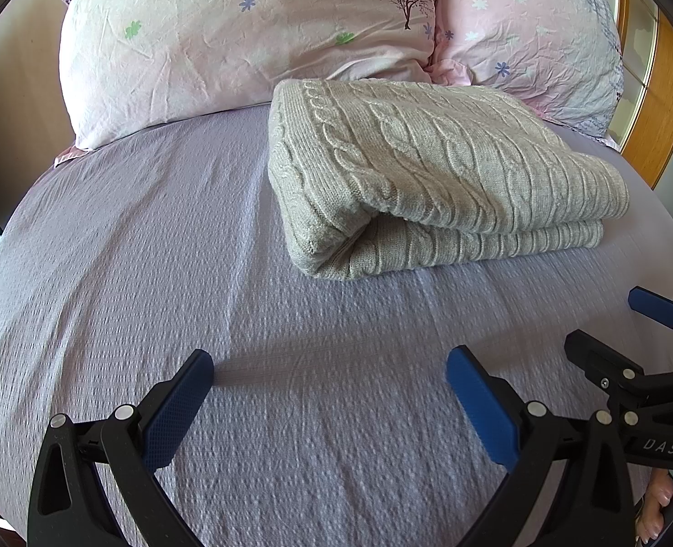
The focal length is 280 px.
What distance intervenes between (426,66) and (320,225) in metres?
0.343

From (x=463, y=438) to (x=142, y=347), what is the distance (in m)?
0.142

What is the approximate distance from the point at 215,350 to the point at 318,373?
44mm

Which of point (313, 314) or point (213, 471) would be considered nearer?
point (213, 471)

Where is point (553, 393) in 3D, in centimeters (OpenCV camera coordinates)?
(10.1, 5.5, 9.2)

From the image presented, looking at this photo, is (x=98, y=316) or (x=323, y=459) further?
(x=98, y=316)

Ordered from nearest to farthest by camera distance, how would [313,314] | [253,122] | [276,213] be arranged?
[313,314]
[276,213]
[253,122]

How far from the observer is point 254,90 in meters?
0.229

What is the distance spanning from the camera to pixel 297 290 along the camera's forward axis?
4.91 inches

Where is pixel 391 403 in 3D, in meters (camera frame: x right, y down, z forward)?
(0.021, 0.048, 0.095)

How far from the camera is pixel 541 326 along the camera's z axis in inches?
4.42

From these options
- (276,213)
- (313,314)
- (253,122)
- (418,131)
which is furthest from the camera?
(253,122)

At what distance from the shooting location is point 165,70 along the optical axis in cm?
20.0

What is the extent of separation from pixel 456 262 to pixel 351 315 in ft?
0.174

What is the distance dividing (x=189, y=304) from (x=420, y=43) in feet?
1.182

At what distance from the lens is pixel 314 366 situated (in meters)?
0.104

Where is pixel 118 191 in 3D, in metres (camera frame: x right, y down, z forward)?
(-0.184, -0.069, 0.177)

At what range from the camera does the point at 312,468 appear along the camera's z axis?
0.081 metres

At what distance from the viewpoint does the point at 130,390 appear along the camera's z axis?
9.0 centimetres

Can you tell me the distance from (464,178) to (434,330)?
0.063 m

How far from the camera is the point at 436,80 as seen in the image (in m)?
0.290

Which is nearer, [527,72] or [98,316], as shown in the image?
[98,316]

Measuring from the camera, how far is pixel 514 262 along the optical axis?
0.445 feet
